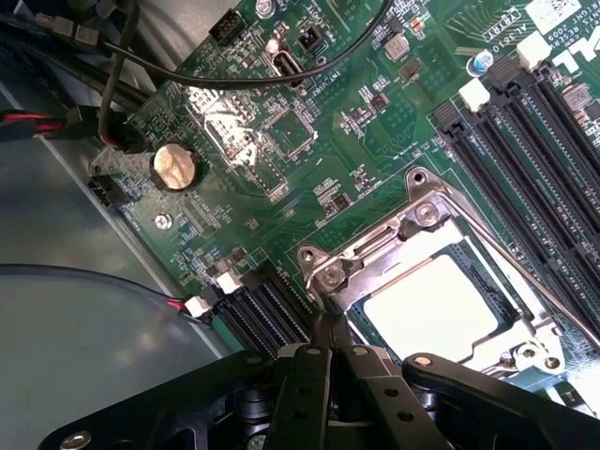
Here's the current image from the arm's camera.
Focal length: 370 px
- Is it more than 10 centimetres from the camera to the metal socket bracket located at (x=412, y=220)? Write 1 for yes and 0 for no.
= 1
- Is it more than 3.8 centimetres from the camera to the point at (x=204, y=391)? Write 1 for yes and 0 for no.
= 1
- Is it more than 10 centimetres from the camera to the point at (x=434, y=142)? Write 1 for yes and 0 for no.
= 1
- Is it more than 6 centimetres from the camera to the point at (x=227, y=32)? Write 1 for yes and 0 for no.
= 1
- Is it more than 30 centimetres from the camera to the cpu located at (x=431, y=304)? Write 1 for yes and 0 for no.
= 0
- Is it more than 30 centimetres from the camera to the point at (x=274, y=26)? Write 1 for yes and 0 for no.
= 0
- How far into the scene is the point at (x=356, y=85), counting from the camera? Answer in centimeters. Digits only.
= 14.2
